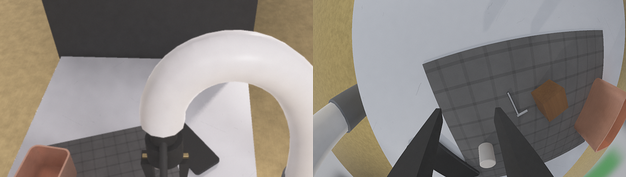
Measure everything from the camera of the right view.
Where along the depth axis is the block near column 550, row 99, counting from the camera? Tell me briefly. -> 122 mm.
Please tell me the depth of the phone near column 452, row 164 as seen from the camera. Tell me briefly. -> Approximately 203 mm.
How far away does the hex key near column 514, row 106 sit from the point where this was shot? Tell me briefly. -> 160 mm.
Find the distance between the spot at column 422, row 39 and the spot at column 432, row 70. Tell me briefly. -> Just about 40 mm.
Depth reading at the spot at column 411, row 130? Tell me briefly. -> 184 mm from the camera.
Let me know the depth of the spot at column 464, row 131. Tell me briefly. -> Its depth is about 180 mm.
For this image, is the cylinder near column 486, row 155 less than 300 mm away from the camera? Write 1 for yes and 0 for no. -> 1
